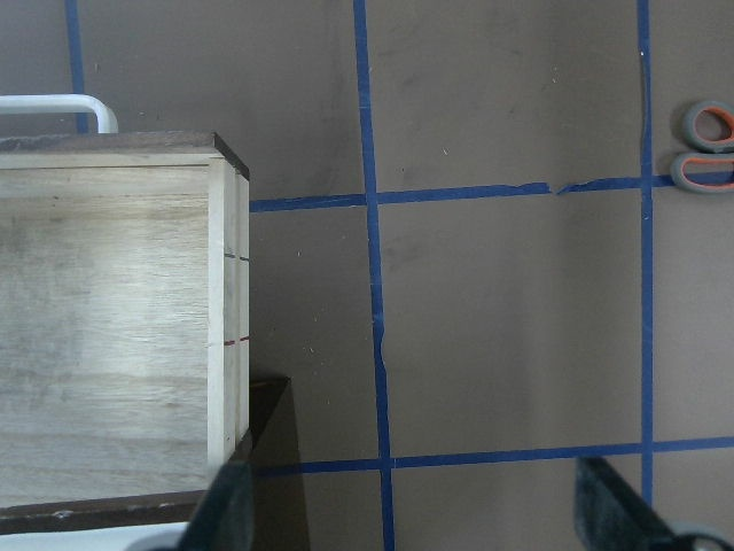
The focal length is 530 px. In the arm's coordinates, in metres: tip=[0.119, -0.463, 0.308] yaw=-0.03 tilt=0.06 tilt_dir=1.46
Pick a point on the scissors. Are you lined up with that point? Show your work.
Scissors: pixel (717, 148)
Where the gripper would land: (384, 328)
Error right in the image ≈ 0.283 m
Error up in the image ≈ 0.149 m
Image right, in the arm's axes = (cos(yaw), sin(yaw)) = (cos(-0.03), sin(-0.03)) = (1.000, -0.030)
Image up, in the arm's axes = (-sin(yaw), cos(yaw)) = (0.030, 1.000)
Move = error right * image right + error up * image up = 0.283 * (1.000, -0.030) + 0.149 * (0.030, 1.000) = (0.287, 0.141) m
New position = tip + move = (0.119, -0.463) + (0.287, 0.141) = (0.406, -0.322) m
Length of the move = sqrt(0.287^2 + 0.141^2) = 0.320 m
Lined up (within 0.02 m)? 0.320 >= 0.02, so no
